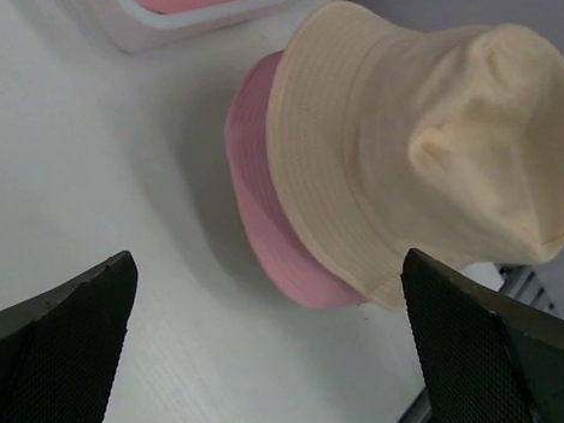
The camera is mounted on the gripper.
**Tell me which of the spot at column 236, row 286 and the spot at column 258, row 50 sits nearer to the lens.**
spot at column 236, row 286

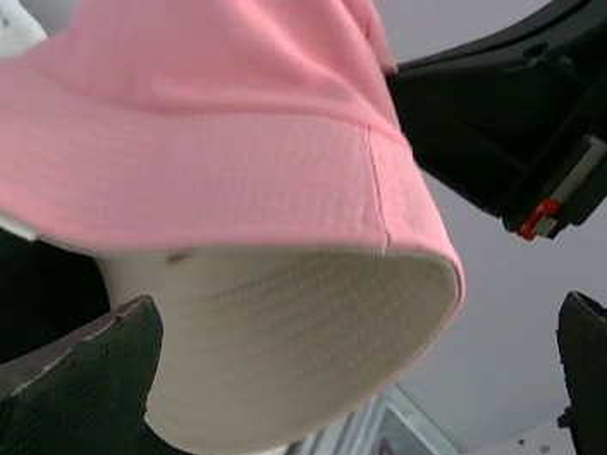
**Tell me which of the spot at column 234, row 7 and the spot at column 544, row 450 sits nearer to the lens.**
spot at column 234, row 7

